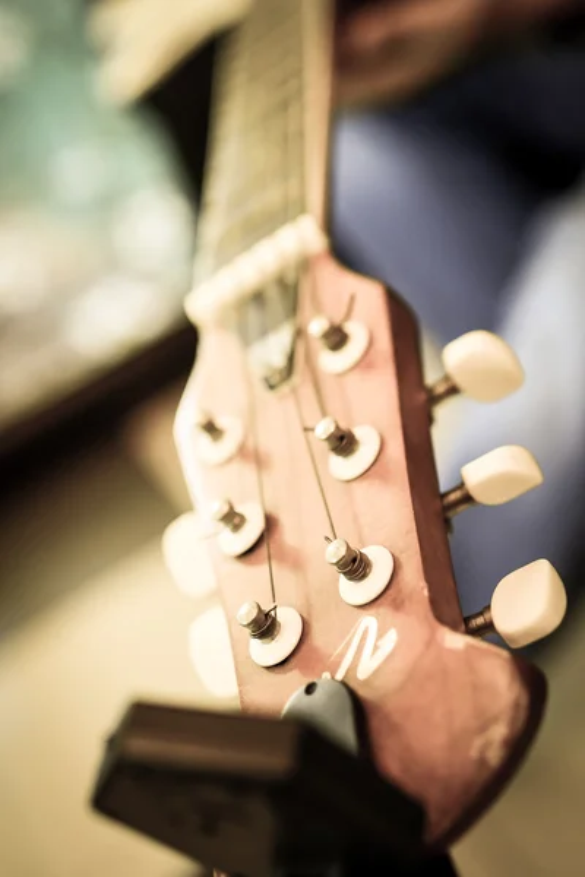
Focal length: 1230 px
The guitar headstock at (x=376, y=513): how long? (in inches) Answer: 7.0 inches
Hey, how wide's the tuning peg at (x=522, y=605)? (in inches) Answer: 0.8 inches
